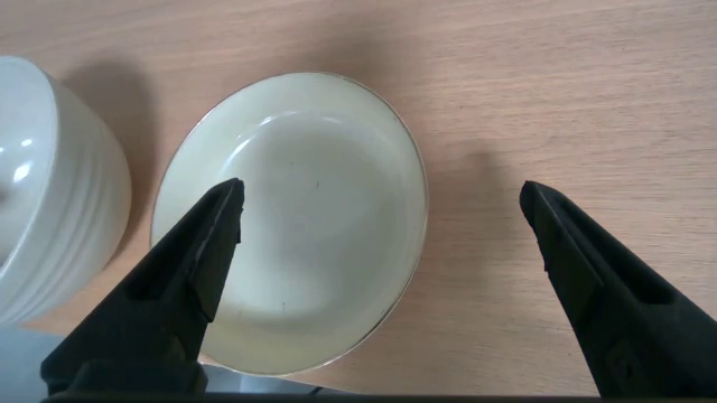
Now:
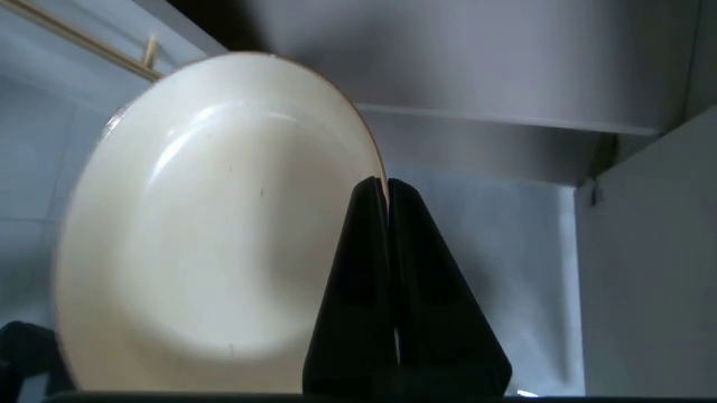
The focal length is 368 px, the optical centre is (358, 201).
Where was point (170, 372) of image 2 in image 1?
out of view
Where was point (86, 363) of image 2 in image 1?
out of view
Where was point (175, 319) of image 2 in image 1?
out of view
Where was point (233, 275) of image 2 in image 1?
out of view
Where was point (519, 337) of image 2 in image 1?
out of view
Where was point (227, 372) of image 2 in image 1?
out of view
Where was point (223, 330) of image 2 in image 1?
out of view
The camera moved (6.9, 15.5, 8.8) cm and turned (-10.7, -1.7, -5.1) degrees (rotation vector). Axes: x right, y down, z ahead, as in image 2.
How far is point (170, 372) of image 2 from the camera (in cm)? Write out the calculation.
Same point in image 1: out of view, so can't triangulate
Estimated depth: about 15.5 cm
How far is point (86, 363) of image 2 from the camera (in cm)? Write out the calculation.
Same point in image 1: out of view, so can't triangulate
Estimated depth: about 14.6 cm
